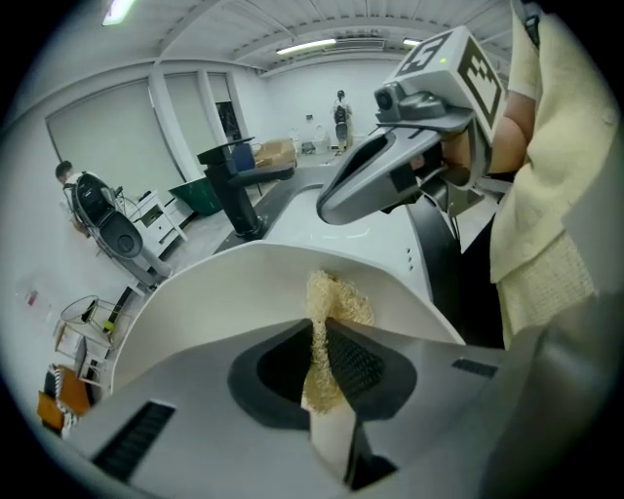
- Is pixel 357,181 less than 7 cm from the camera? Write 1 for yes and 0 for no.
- 0
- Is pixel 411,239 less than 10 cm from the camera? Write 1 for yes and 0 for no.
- 0
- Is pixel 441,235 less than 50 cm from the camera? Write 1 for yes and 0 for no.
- 1
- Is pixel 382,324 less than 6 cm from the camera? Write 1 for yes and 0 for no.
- 0
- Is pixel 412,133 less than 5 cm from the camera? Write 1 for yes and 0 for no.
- 0
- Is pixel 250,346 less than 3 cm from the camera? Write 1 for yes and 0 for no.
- 0
